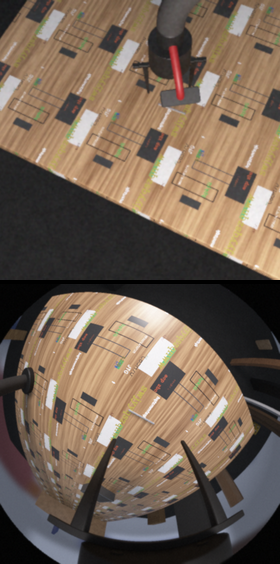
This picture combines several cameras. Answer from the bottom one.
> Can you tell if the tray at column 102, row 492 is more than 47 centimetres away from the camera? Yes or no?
no
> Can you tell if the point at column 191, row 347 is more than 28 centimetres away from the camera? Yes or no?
no
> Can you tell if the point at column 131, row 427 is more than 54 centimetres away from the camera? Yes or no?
no
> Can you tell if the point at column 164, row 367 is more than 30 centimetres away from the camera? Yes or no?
no
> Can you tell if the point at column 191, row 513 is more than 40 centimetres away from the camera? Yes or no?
yes
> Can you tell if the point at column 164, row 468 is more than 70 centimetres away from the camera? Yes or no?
no
